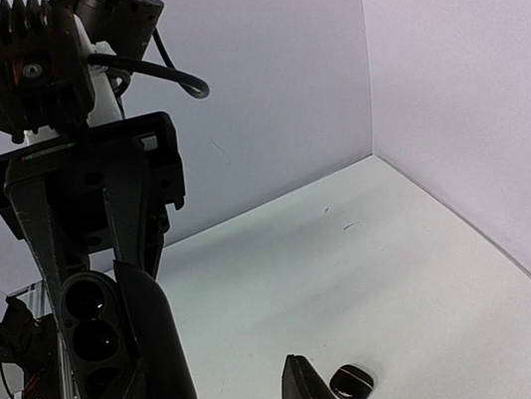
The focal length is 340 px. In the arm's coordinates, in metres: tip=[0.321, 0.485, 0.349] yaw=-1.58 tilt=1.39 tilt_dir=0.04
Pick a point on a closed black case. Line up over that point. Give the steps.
Closed black case: at (350, 383)
Going straight down, the gripper lands: below the image
Error right in the image ~ 0.090 m
Error up in the image ~ 0.107 m
Image right, in the arm's axes = (cos(yaw), sin(yaw)) = (cos(-1.58), sin(-1.58)) = (-0.009, -1.000)
Image up, in the arm's axes = (-sin(yaw), cos(yaw)) = (1.000, -0.009)
Move = error right * image right + error up * image up = 0.090 * (-0.009, -1.000) + 0.107 * (1.000, -0.009) = (0.106, -0.091) m
Goal = tip + move = (0.321, 0.485) + (0.106, -0.091) = (0.427, 0.394) m
Distance to move = sqrt(0.106**2 + (-0.091)**2) = 0.140 m
Lined up before moving (within 0.02 m)? 0.140 >= 0.02, so no
